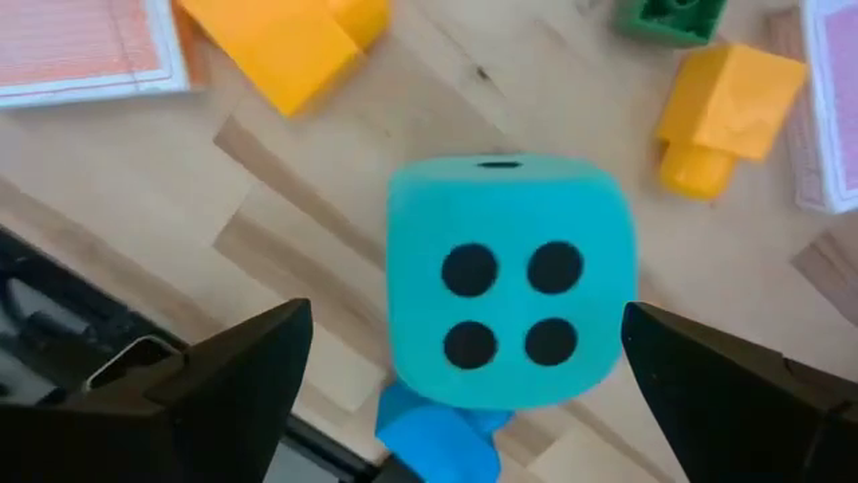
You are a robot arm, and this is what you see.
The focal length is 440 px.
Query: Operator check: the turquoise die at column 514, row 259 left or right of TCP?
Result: That's right.
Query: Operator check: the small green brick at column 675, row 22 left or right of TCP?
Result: That's right.
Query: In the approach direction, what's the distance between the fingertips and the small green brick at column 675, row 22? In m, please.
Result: The small green brick at column 675, row 22 is 0.088 m ahead.
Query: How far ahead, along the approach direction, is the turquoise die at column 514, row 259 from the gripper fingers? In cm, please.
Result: Something like 2.3 cm.
